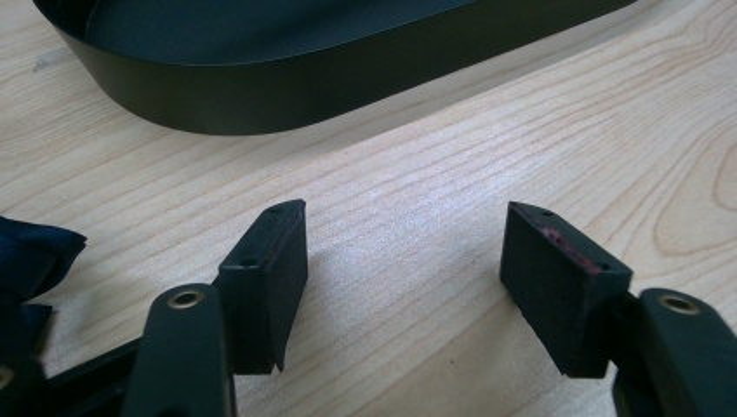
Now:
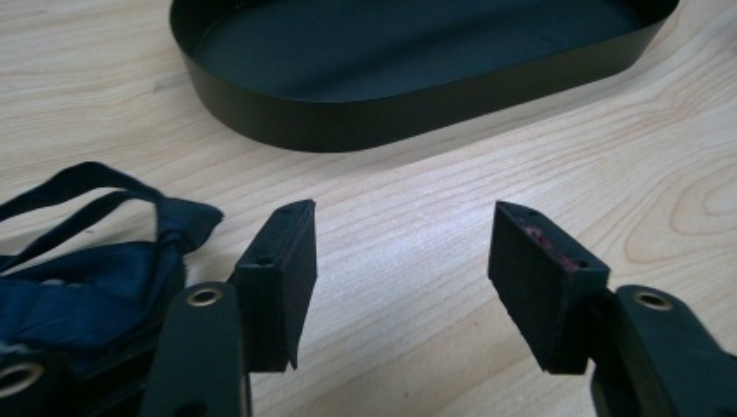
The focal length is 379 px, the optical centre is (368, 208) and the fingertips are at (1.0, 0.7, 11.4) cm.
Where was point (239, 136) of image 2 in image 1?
[141, 121]
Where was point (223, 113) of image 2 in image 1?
[120, 94]
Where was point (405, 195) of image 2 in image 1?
[357, 184]
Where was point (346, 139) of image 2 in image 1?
[280, 115]
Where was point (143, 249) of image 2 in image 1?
out of view
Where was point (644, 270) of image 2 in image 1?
[682, 264]
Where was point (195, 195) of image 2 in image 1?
[77, 205]
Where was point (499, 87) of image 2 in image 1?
[477, 30]
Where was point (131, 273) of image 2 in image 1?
out of view
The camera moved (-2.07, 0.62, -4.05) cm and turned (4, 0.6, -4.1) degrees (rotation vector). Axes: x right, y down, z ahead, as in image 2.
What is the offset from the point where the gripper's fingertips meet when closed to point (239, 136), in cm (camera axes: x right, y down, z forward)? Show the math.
In image 1: (141, 121)
Lens distortion: small
With the camera's turn undone = (141, 121) rotated by (-4, -0.6, 4.1) degrees = (145, 132)
Shift in x = 145 − 239 = -94 px
Pixels from centre = 145 − 368 = -223 px
Depth = (focal length × move right − pixels from centre × move ahead) / shift = (379 × (-2.07) − (-223) × (-4.05)) / (-94) = (-784.53 − 903.15) / (-94) = -1687.68 / (-94) = 18.0 cm
Right of the camera = (x − centre x) × depth / focal length = (239 − 368) × 18.0 / 379 = -6.1 cm
Down from the camera = (y − centre y) × depth / focal length = (136 − 208) × 18.0 / 379 = -3.4 cm
From the fingertips = (right, down, depth) − fingertips = (-6.1, -3.4, 18.0) − (1.0, 0.7, 11.4) = (-7.1, -4.1, 6.6) cm
Between the fingers? no
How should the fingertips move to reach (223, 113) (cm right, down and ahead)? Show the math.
In image 1: (120, 94)
Lens distortion: small
With the camera's turn undone = (120, 94) rotated by (-4, -0.6, 4.1) degrees = (127, 104)
Shift in x = 127 − 223 = -96 px
Pixels from centre = 127 − 368 = -241 px
Depth = (focal length × move right − pixels from centre × move ahead) / shift = (379 × (-2.07) − (-241) × (-4.05)) / (-96) = (-784.53 − 976.05) / (-96) = -1760.58 / (-96) = 18.3 cm
Right of the camera = (x − centre x) × depth / focal length = (223 − 368) × 18.3 / 379 = -7.0 cm
Down from the camera = (y − centre y) × depth / focal length = (113 − 208) × 18.3 / 379 = -4.6 cm
From the fingertips = (right, down, depth) − fingertips = (-7.0, -4.6, 18.3) − (1.0, 0.7, 11.4) = (-8.0, -5.3, 6.9) cm
Between the fingers? no
